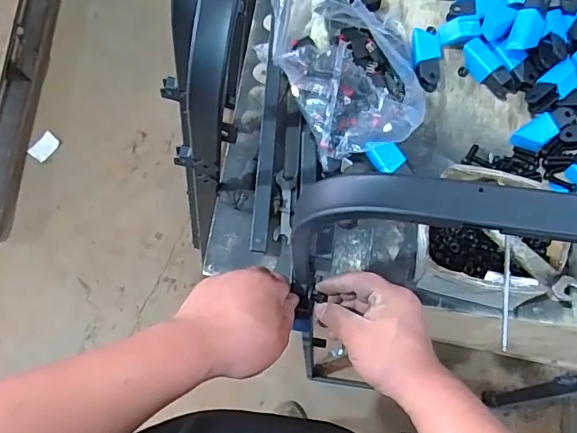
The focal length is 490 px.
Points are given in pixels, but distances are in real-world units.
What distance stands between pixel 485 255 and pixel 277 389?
2.833ft

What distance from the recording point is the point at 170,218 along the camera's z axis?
150.0 cm

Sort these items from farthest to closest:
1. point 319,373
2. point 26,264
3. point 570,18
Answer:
point 26,264, point 319,373, point 570,18

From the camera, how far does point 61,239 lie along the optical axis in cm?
150.0

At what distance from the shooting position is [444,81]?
0.703m

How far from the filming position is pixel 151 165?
5.139ft

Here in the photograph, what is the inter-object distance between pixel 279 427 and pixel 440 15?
25.01 inches

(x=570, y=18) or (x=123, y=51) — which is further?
(x=123, y=51)

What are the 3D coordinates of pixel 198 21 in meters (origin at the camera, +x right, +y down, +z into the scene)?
(-0.071, -0.154, 0.400)

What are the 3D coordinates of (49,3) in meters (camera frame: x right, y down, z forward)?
(-0.807, -0.721, 1.743)

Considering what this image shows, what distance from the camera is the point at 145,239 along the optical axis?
148.8cm

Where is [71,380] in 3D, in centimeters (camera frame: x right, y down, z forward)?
(-14.7, 11.1, 33.7)

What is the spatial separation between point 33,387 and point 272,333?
0.174m

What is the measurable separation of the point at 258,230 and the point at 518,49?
42.4 centimetres

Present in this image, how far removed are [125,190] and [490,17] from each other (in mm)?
1173

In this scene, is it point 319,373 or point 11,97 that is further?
point 11,97

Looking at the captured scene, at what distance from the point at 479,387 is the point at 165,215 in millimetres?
1023

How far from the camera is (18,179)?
1.559 m

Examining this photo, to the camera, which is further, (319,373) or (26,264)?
(26,264)

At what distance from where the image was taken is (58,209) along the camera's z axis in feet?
5.006

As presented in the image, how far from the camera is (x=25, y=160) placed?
1.568m

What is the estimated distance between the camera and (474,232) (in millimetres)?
607

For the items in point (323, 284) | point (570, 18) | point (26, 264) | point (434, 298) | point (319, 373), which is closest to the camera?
point (323, 284)
